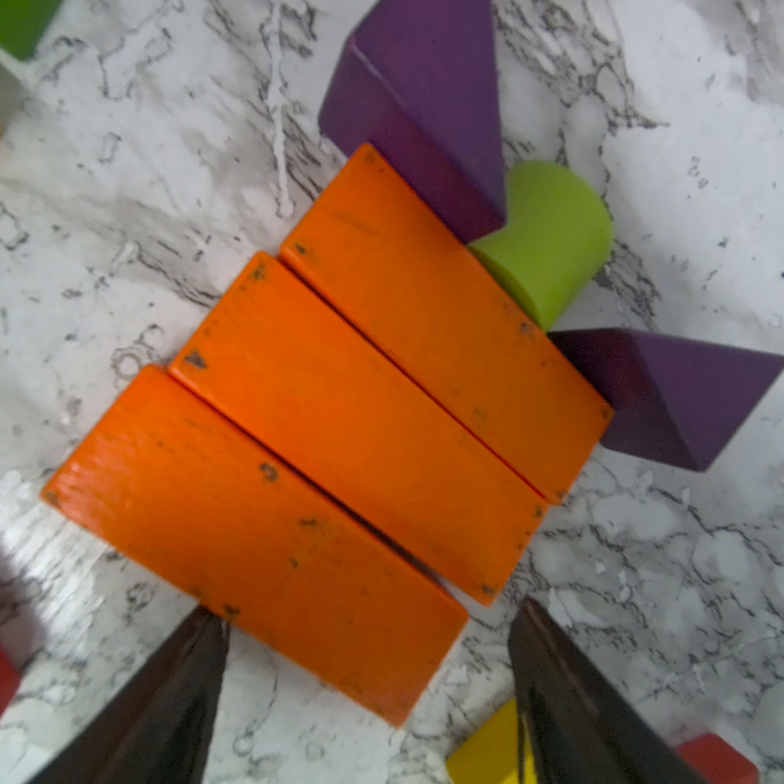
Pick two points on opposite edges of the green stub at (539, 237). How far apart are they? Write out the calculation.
Actual size ≈ 3.2 cm
Edge pixels: (500, 284), (587, 181)
Size in pixels = √((587 - 500)² + (284 - 181)²) = 135 px
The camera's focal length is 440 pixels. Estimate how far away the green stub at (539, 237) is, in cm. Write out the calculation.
Depth = focal length · actual size / size in pixels = 440 · 3.2 / 135 = 10.4 cm
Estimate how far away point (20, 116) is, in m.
0.084
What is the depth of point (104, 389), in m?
0.091
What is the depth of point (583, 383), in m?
0.111
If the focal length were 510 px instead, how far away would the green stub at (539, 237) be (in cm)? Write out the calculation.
Depth = focal length · actual size / size in pixels = 510 · 3.2 / 135 = 12.1 cm
